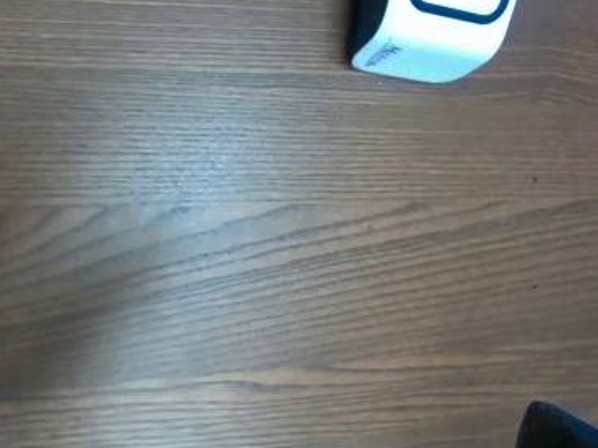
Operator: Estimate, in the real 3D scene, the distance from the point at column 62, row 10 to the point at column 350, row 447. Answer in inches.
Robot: About 14.6 in apart.
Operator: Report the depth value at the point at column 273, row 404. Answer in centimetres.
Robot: I'd say 38.2 cm.
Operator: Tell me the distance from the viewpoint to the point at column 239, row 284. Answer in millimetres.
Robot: 371 mm from the camera.
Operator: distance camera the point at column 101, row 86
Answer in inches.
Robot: 13.2 in, roughly.
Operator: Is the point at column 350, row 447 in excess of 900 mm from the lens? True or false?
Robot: false
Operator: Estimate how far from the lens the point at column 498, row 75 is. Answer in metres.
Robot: I'd estimate 0.445 m.
